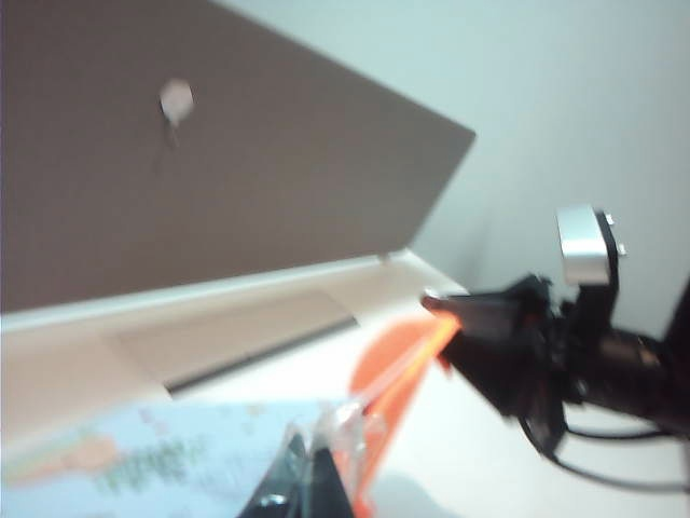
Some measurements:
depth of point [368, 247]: 97.8 cm
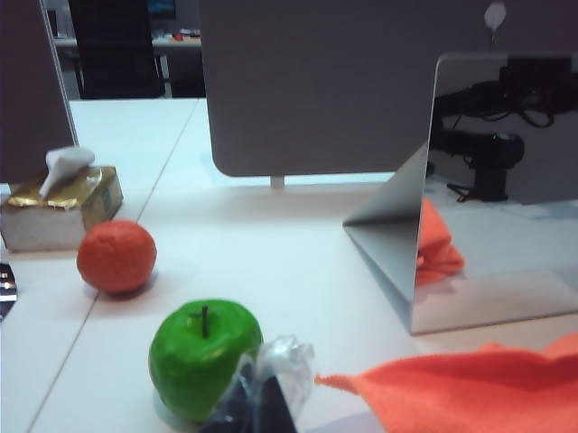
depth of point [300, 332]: 37.7 cm
